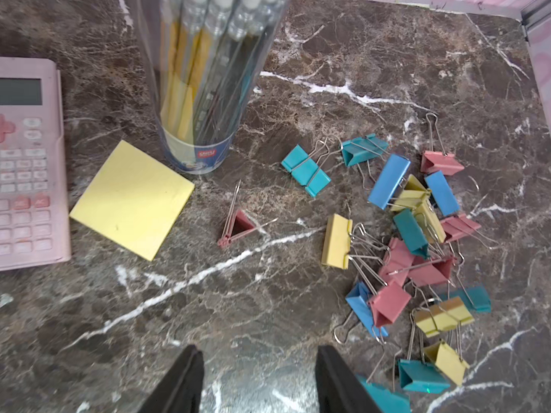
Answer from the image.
In the camera frame (x right, y down, z forward), what are the coordinates of the pink calculator if the origin is placed at the point where the gripper's fingertips meet? Use millimetres. -> -196, -41, 100
